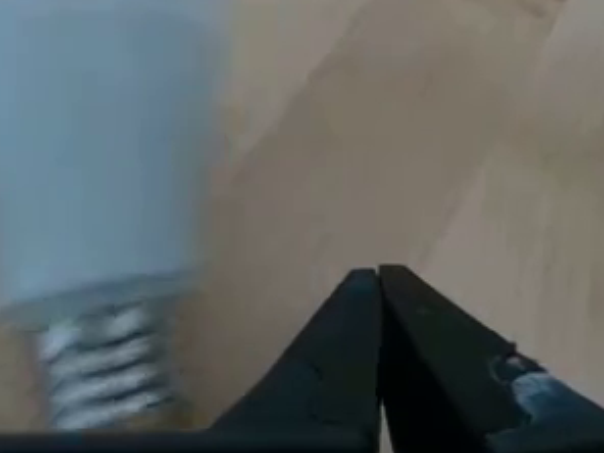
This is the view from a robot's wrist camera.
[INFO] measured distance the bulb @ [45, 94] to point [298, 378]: 6.4 centimeters
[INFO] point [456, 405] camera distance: 6.6 centimeters
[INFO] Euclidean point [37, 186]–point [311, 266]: 5.4 centimeters
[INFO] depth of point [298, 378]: 6.9 centimeters
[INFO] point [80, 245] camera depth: 10.1 centimeters
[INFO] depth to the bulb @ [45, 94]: 10.3 centimeters
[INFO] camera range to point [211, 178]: 13.6 centimeters
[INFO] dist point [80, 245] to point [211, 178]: 4.1 centimeters
